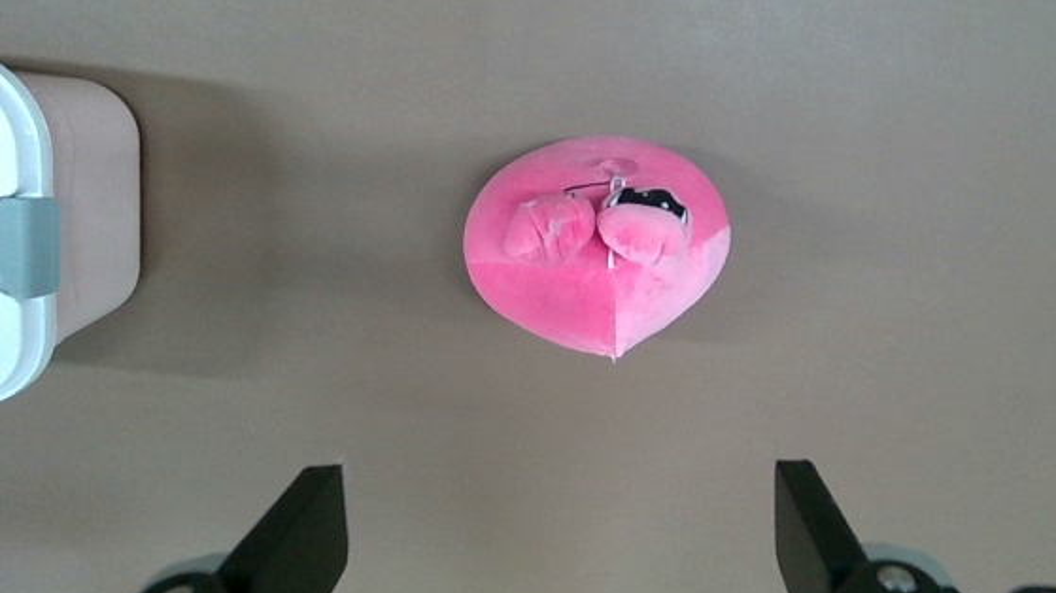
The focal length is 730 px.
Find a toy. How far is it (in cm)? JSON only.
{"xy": [599, 242], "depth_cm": 44.2}
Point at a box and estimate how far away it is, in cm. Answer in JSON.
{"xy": [78, 218], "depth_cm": 50.8}
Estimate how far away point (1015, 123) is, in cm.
57.5
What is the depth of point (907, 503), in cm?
63.7
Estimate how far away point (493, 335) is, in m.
0.620
